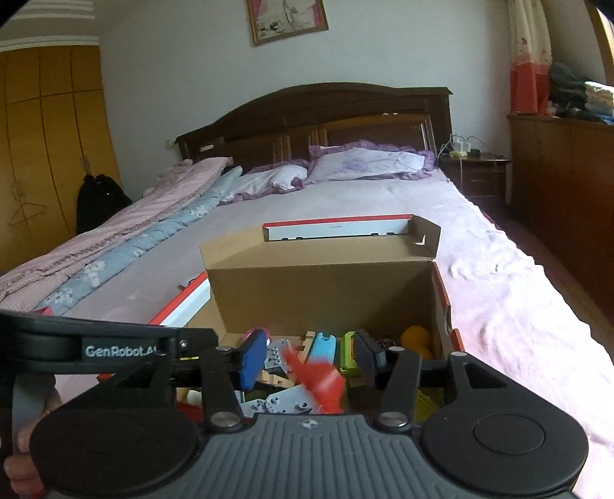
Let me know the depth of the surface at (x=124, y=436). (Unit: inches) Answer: Estimated at 1.7 inches.
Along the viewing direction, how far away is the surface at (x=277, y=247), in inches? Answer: It's about 20.7 inches away.
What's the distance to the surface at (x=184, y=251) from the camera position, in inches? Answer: The depth is 36.9 inches.
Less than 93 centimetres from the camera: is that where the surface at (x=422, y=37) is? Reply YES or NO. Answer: NO
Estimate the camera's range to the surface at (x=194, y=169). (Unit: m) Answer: Around 1.693 metres.
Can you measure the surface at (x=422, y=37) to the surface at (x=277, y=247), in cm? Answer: Around 197.2 centimetres, point to point.
